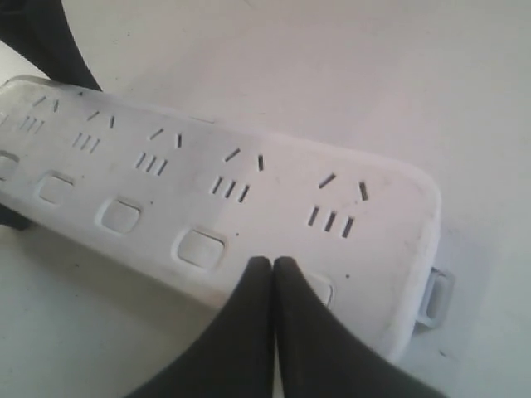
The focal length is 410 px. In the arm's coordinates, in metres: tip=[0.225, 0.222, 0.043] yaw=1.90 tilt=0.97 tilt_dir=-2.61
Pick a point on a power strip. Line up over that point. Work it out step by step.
Power strip: at (179, 196)
Where the gripper would land: (288, 324)
Gap right in the picture ~ -0.032 m
Gap up in the picture ~ 0.039 m
Picture right, in the arm's axes = (cos(yaw), sin(yaw)) = (cos(1.90), sin(1.90)) = (-0.323, 0.946)
Picture up, in the arm's axes = (-sin(yaw), cos(yaw)) = (-0.946, -0.323)
Move = gap right * picture right + gap up * picture up = -0.032 * (-0.323, 0.946) + 0.039 * (-0.946, -0.323) = (-0.027, -0.043) m
New position = tip + move = (0.225, 0.222) + (-0.027, -0.043) = (0.198, 0.179) m
Distance to move = sqrt((-0.027)**2 + (-0.043)**2) = 0.051 m
Already lined up (within 0.02 m)? 0.051 >= 0.02, so no
